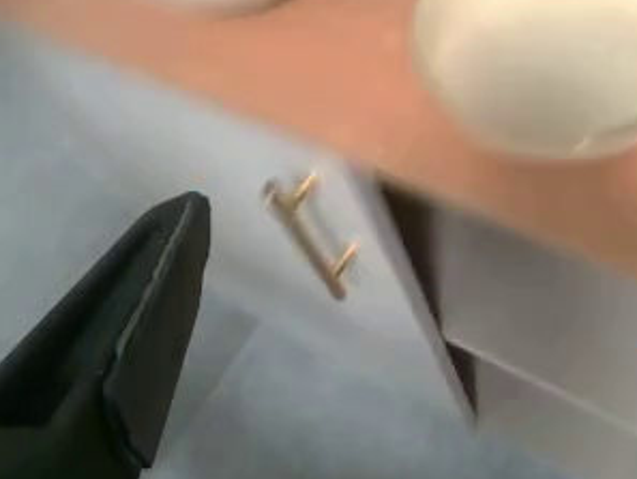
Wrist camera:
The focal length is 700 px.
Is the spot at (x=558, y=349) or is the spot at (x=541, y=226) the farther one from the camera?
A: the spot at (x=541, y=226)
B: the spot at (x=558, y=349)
B
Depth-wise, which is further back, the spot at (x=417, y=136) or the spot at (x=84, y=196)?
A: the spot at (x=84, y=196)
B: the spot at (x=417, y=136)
A
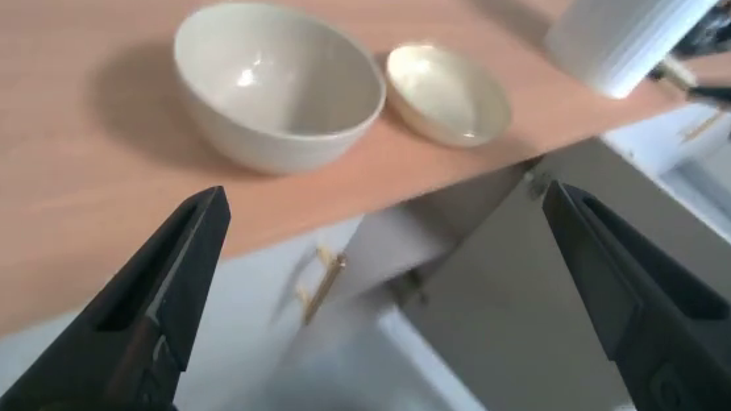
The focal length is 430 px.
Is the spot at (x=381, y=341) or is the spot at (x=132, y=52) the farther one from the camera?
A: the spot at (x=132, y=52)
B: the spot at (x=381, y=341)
B
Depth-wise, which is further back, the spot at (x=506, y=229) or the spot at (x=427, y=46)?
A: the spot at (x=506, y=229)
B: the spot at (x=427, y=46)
A
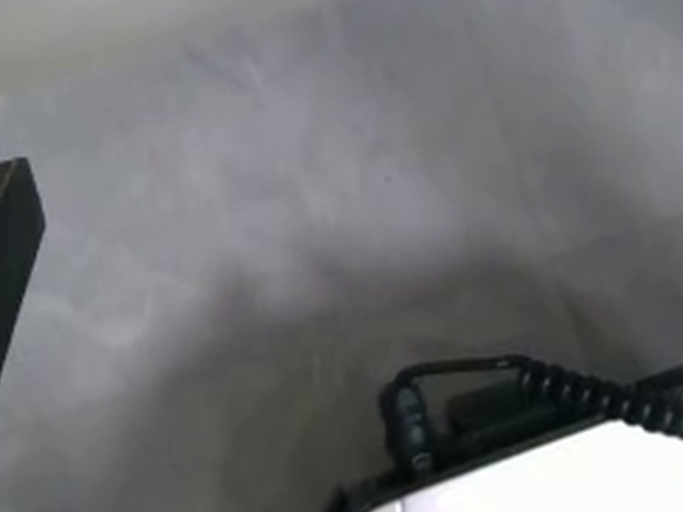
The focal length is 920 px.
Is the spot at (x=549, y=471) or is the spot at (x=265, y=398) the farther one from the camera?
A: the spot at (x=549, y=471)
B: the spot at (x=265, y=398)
B
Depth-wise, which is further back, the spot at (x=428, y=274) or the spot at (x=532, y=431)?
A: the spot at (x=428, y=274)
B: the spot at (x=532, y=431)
A
